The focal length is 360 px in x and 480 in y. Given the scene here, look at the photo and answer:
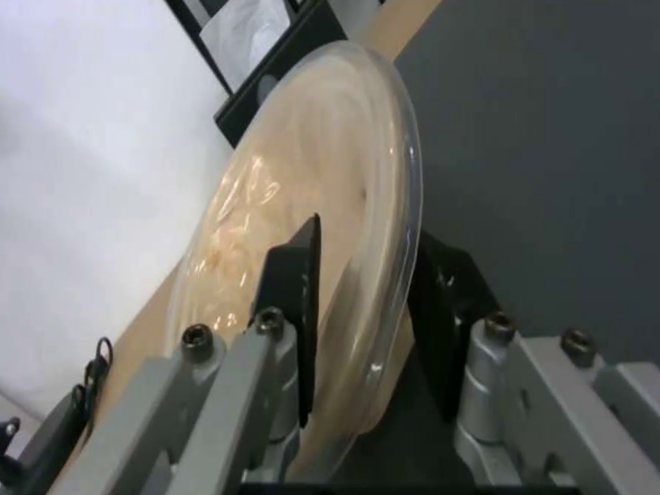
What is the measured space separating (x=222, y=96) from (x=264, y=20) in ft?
0.478

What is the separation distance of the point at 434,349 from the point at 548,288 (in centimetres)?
7.0

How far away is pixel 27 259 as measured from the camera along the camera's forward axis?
565mm

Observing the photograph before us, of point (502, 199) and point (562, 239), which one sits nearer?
point (562, 239)

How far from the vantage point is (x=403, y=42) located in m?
0.431

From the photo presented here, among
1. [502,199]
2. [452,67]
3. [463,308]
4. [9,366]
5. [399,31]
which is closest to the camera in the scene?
[463,308]

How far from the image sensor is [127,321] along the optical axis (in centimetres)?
62.8

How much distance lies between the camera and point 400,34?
0.458 metres

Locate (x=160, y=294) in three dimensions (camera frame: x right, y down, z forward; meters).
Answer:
(-0.275, 0.057, 0.585)

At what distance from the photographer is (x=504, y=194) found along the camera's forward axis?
0.597ft

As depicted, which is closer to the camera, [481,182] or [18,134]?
[481,182]

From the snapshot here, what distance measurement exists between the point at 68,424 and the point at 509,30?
1.864ft

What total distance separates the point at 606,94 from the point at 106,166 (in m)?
0.639

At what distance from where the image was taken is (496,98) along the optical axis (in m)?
0.233

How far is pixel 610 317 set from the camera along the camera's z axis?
0.390 feet

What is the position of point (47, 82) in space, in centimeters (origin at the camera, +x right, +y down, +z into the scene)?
(-42.0, -18.5, 53.4)

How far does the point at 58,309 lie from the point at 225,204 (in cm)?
56.8

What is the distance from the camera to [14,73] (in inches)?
20.44

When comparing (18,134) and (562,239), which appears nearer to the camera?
(562,239)

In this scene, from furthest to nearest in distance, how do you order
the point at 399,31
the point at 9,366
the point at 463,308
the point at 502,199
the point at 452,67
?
the point at 9,366
the point at 399,31
the point at 452,67
the point at 502,199
the point at 463,308

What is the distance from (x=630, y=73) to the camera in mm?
169

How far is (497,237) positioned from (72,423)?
513mm

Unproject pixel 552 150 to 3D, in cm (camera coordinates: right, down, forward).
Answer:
(10.9, -3.6, 17.6)
